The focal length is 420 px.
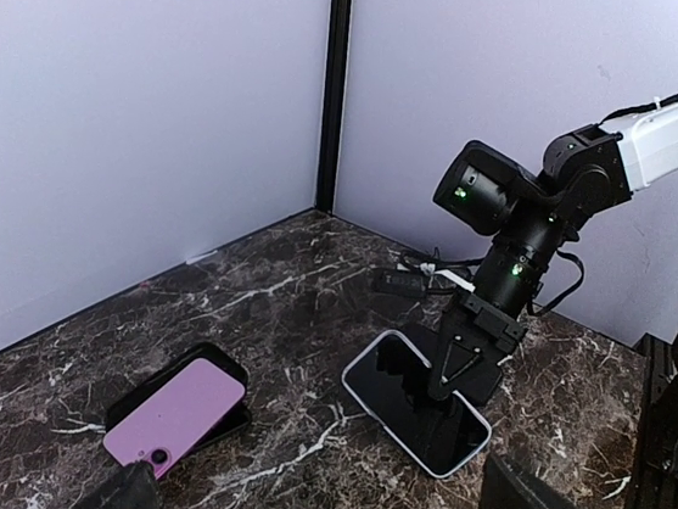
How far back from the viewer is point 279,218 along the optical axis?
860 millimetres

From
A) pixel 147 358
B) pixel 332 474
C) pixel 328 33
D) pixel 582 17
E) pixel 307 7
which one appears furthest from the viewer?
pixel 328 33

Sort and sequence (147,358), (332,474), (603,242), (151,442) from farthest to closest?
(603,242) > (147,358) > (332,474) > (151,442)

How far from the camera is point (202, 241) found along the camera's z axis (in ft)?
2.309

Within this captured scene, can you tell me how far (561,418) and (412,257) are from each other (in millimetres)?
391

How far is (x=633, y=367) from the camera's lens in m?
0.524

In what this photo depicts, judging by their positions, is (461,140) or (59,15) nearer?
(59,15)

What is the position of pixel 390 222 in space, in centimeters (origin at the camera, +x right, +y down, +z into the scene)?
(10.8, -6.8, 88.0)

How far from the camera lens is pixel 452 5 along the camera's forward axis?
2.053ft

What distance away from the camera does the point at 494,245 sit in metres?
0.366

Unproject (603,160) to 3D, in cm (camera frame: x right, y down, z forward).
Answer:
(21.8, -7.8, 29.2)

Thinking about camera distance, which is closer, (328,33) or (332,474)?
(332,474)

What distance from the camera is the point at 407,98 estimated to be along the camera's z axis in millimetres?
752

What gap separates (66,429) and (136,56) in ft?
1.562

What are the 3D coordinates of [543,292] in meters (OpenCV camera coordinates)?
(0.382, 0.069, 0.715)

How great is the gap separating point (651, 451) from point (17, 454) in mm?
730

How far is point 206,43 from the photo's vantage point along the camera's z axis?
1.839 feet

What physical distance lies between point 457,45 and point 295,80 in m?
0.307

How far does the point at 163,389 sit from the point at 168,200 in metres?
0.338

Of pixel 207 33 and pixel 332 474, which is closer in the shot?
pixel 332 474

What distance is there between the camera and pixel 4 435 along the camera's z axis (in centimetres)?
32.0

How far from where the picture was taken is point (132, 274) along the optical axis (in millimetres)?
602

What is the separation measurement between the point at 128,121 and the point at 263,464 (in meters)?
0.470
